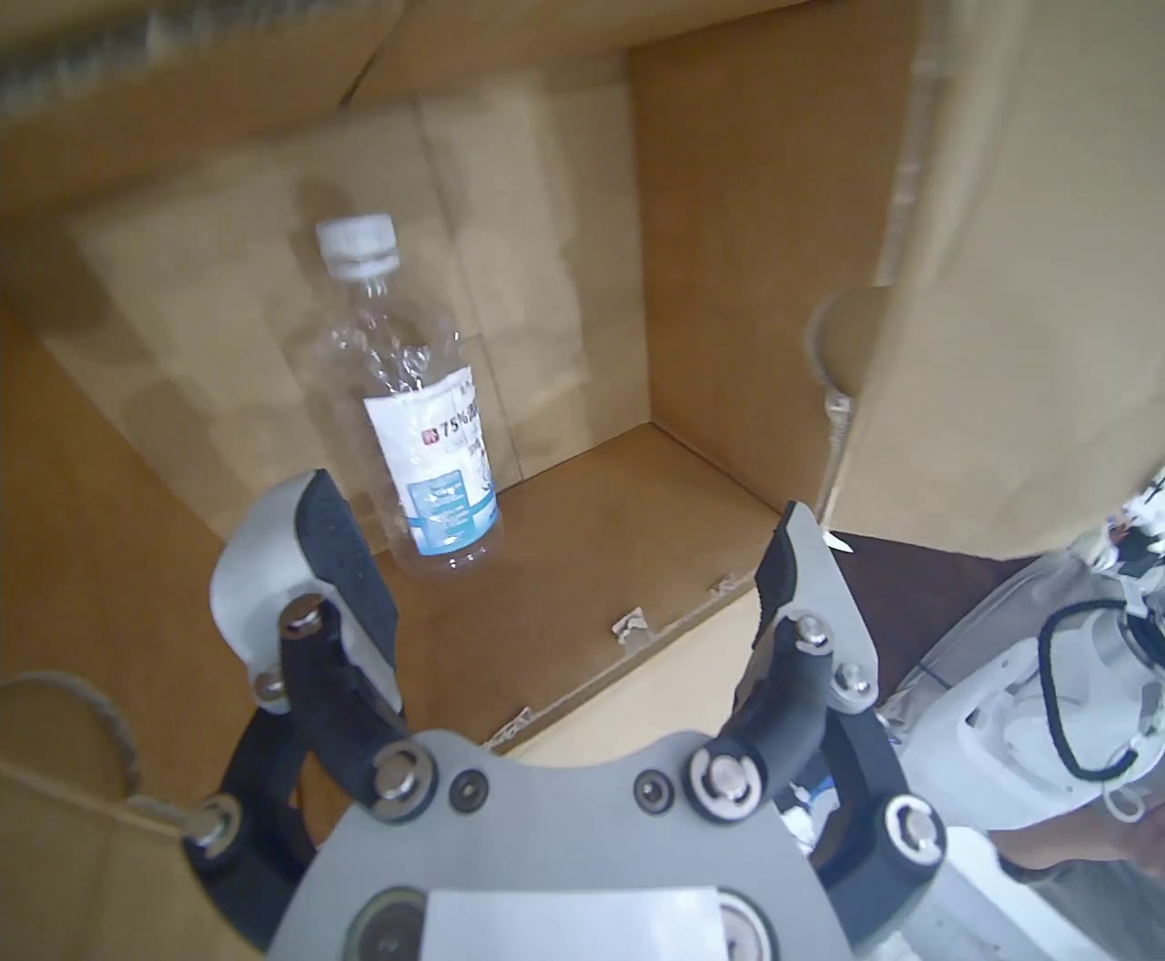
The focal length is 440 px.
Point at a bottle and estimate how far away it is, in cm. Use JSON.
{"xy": [398, 379], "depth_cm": 18.9}
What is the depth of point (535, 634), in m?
0.229
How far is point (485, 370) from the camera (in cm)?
26.1
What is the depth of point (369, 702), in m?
0.074
